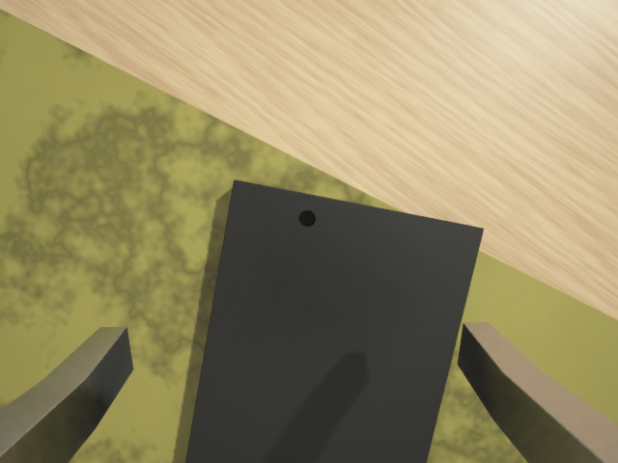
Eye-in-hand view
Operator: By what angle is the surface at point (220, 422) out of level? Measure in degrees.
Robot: 0°
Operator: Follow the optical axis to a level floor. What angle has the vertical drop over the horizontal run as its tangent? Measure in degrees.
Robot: 84°
